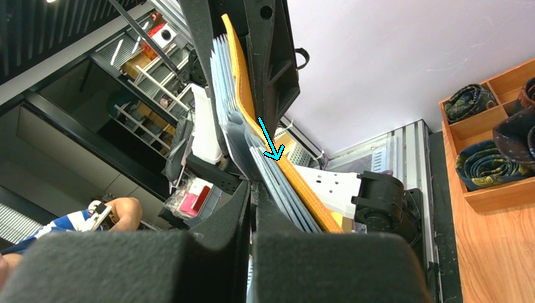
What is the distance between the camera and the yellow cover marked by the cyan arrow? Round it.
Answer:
I'd say 10 cm.
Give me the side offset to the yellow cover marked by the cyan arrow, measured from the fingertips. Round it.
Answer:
About 1 cm right, I think.
